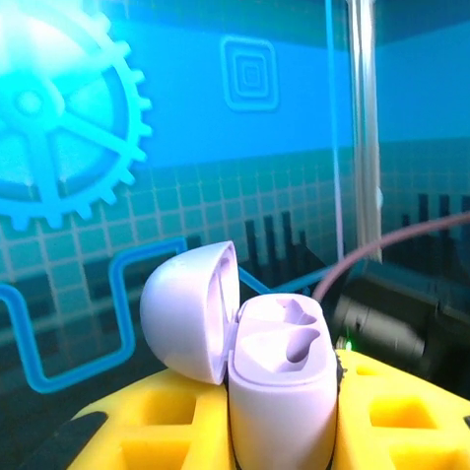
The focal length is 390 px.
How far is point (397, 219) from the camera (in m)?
0.820
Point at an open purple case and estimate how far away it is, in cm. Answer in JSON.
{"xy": [281, 376], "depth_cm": 6.4}
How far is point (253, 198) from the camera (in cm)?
66.3
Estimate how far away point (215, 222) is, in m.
0.617
